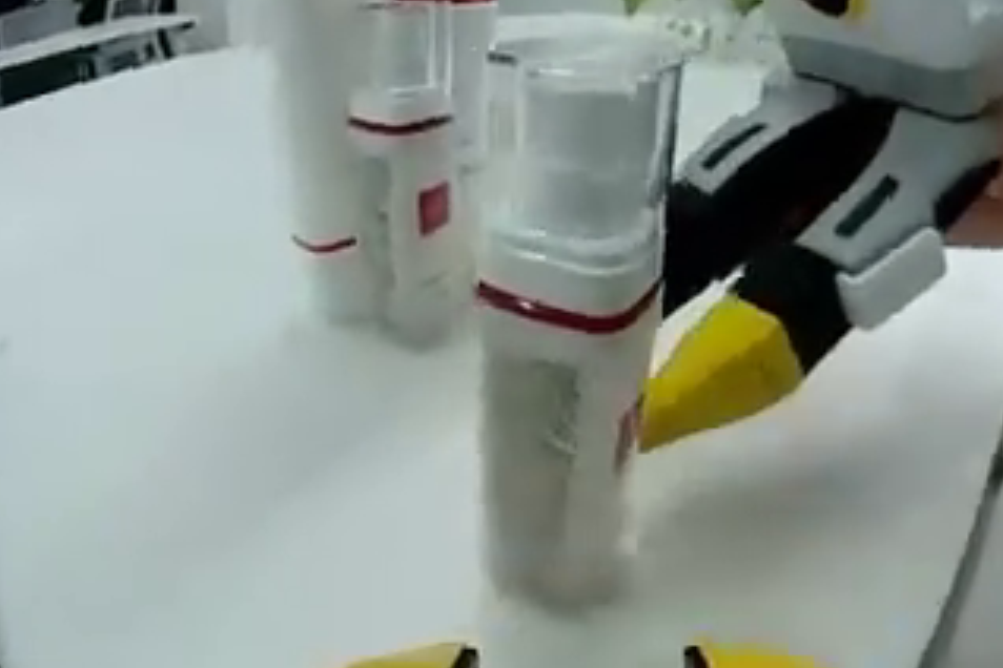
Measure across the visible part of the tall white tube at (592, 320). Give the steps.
Real span ≈ 3.0 cm
Endpoints: (485, 312), (655, 326)
Span in the image = √((655 - 485)² + (326 - 312)²) = 171 px
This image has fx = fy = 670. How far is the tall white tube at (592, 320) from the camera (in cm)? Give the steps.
Depth = focal length · real span / span in the image = 670 · 3.0 / 171 = 11.8 cm
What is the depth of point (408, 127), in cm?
19.8
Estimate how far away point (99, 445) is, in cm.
17.4
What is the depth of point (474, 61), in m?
0.204
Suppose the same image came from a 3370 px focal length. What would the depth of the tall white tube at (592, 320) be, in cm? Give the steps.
Depth = focal length · real span / span in the image = 3370 · 3.0 / 171 = 59.1 cm
